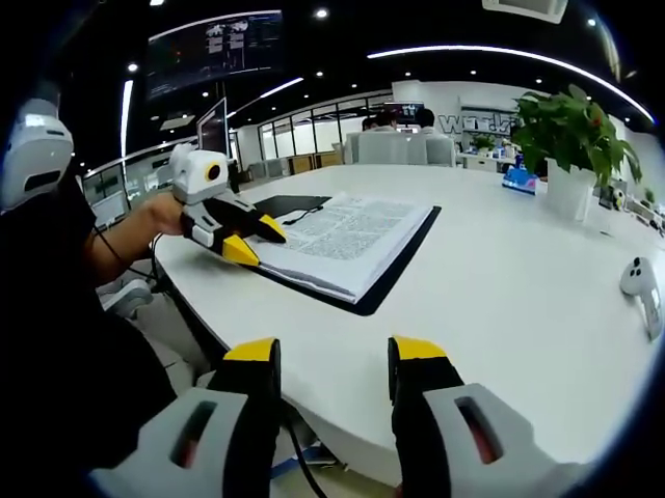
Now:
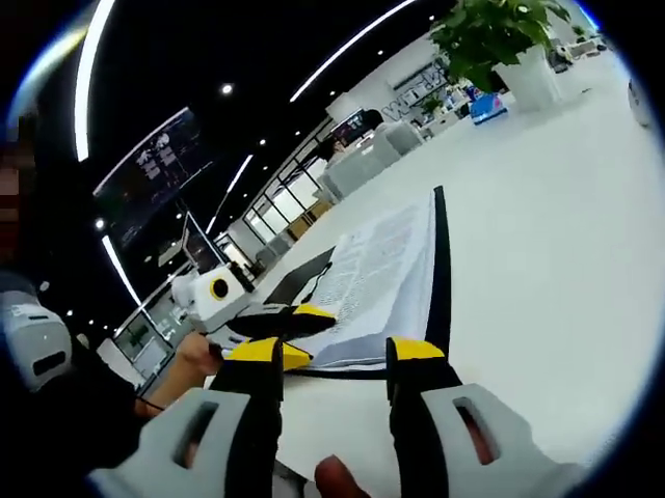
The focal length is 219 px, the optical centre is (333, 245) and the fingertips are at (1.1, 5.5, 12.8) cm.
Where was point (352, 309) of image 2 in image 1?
[324, 247]
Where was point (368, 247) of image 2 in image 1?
[360, 212]
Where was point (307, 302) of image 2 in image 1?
[288, 224]
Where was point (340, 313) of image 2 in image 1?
[312, 244]
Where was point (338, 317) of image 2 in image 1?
[306, 245]
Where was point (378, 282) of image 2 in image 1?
[353, 241]
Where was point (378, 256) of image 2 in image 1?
[364, 223]
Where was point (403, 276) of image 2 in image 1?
[375, 246]
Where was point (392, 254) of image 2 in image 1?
[375, 228]
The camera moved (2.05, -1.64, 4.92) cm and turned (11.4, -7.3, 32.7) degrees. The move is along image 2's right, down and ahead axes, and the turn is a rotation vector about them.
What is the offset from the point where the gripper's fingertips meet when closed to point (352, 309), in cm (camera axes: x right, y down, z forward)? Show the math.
In image 1: (324, 247)
Lens distortion: too large to triangulate
Depth by eye ≈ 21.2 cm
Right of the camera ≈ 1.9 cm
Down from the camera ≈ 6.4 cm
Offset = (right, down, depth) - fingertips = (1.9, 6.4, 21.2) - (1.1, 5.5, 12.8) = (0.8, 0.9, 8.4) cm
Would closing now pinch that exact spot? no
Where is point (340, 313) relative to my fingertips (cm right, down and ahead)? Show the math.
In image 1: (312, 244)
Lens distortion: too large to triangulate
Depth by eye ≈ 22.2 cm
Right of the camera ≈ 0.7 cm
Down from the camera ≈ 7.2 cm
Offset = (right, down, depth) - fingertips = (0.7, 7.2, 22.2) - (1.1, 5.5, 12.8) = (-0.4, 1.7, 9.4) cm
Would closing now pinch that exact spot? no
